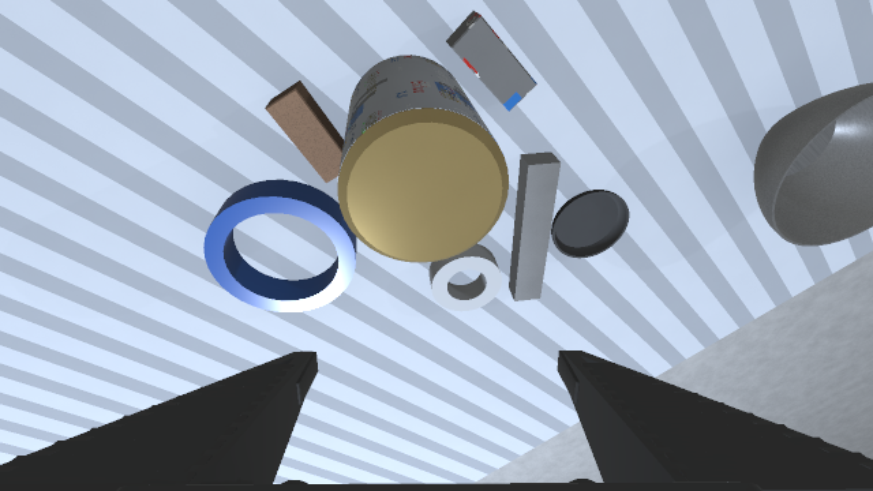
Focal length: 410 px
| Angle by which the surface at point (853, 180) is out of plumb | 32 deg |
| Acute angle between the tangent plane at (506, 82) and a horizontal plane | 0 deg |
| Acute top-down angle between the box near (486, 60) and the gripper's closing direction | 45 deg |
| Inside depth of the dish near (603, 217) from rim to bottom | 0.008 m |
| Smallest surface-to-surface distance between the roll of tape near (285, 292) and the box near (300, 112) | 0.016 m |
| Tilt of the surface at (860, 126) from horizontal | 52 deg |
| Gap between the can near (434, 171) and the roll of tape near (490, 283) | 0.071 m |
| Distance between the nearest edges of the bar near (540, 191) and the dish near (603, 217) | 0.005 m |
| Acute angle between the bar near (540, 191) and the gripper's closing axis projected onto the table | 88 deg |
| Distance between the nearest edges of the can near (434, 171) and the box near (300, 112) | 0.007 m |
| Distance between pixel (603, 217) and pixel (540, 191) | 0.073 m |
